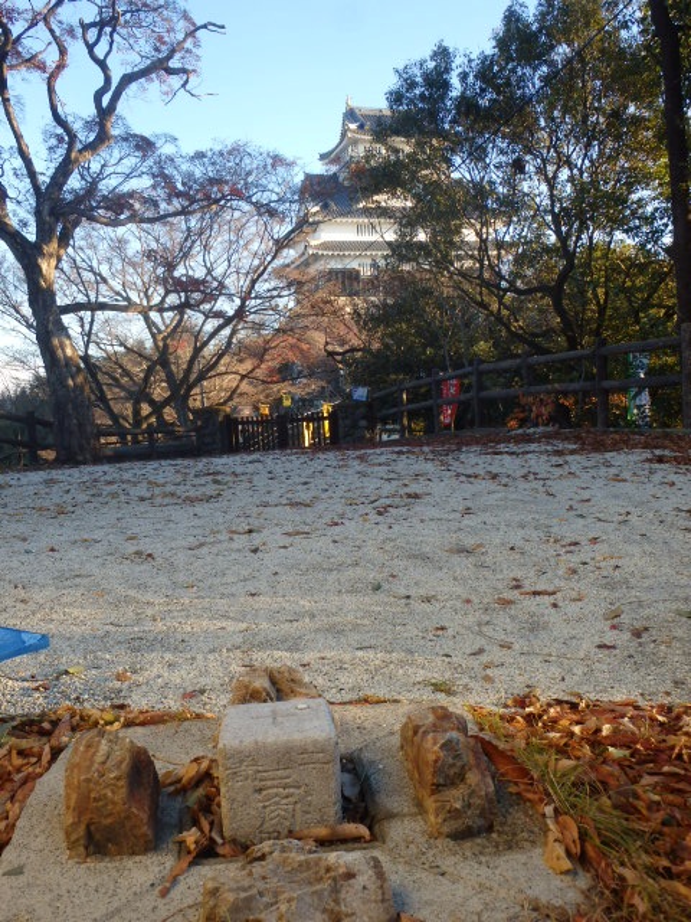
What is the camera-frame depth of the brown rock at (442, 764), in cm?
116.8
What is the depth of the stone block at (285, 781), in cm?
112.1
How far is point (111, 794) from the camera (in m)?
1.075
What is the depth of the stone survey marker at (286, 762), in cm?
112.1
